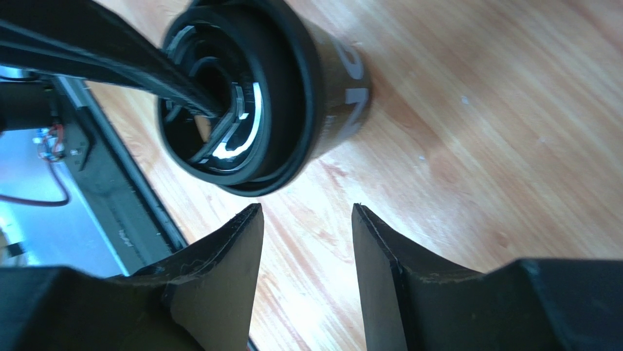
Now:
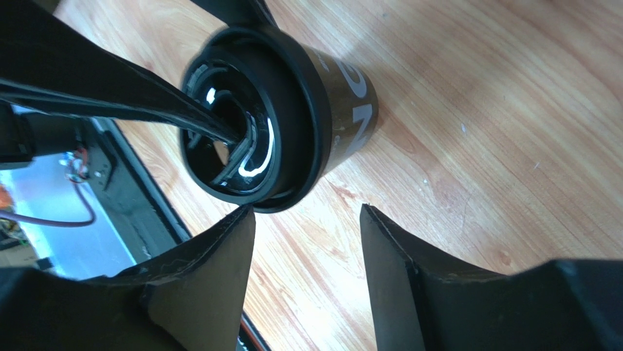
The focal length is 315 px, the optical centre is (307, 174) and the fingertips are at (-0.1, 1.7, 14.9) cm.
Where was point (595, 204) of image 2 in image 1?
[601, 181]
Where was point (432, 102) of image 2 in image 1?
[433, 72]
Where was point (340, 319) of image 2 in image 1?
[325, 306]
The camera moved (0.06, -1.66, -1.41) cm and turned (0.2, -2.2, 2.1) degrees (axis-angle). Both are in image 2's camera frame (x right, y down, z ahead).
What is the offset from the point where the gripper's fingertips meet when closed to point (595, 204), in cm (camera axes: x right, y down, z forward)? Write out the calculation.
In image 1: (601, 181)
Lens distortion: small
Corrected for the turn = (601, 181) rotated by (-0.2, 2.2, -2.1) degrees = (625, 171)
Shift in y = 171 - 204 = -33 px
Pixels from centre = 171 - 174 = -3 px
Depth = (focal length * move down - pixels from centre * move ahead) / shift = (315 * (-1.66) - (-3) * (-1.41)) / (-33) = (-522.9 - 4.23) / (-33) = -527.13 / (-33) = 16.0 cm
Right of the camera ≈ 14.8 cm
Down from the camera ≈ 1.6 cm
From the fingertips = (right, down, depth) - fingertips = (14.8, 1.6, 16.0) - (-0.1, 1.7, 14.9) = (14.9, -0.1, 1.1) cm
Between the fingers? no
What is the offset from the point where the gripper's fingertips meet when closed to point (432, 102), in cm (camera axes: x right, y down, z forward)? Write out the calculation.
In image 1: (433, 72)
Lens distortion: small
Corrected for the turn = (433, 72) rotated by (-0.2, 2.2, -2.1) degrees = (443, 67)
Shift in y = 67 - 102 = -35 px
Pixels from centre = 67 - 174 = -107 px
Depth = (focal length * move down - pixels from centre * move ahead) / shift = (315 * (-1.66) - (-107) * (-1.41)) / (-35) = (-522.9 - 150.87) / (-35) = -673.77 / (-35) = 19.3 cm
Right of the camera = (x - centre x) * depth / focal length = (432 - 307) * 19.3 / 315 = 7.7 cm
Down from the camera = (y - centre y) * depth / focal length = (102 - 174) * 19.3 / 315 = -4.4 cm
From the fingertips = (right, down, depth) - fingertips = (7.7, -4.4, 19.3) - (-0.1, 1.7, 14.9) = (7.8, -6.1, 4.4) cm
Between the fingers? no
